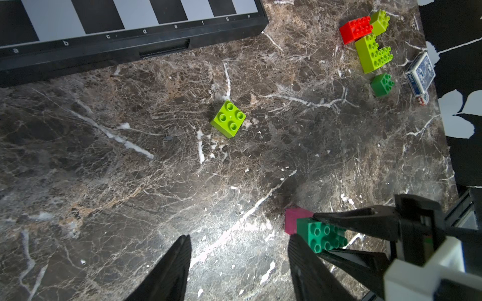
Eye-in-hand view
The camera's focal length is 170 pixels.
Query: Sweeping upward from the bottom border of the picture, would the lime square brick at [230, 117] be reached after the pink brick at [293, 213]?
Result: Yes.
Query: If you index the photo as a matrix with rows counted from the top, does the pink brick at [293, 213] sit in a later row than the lime square brick at [230, 117]?
Result: Yes.
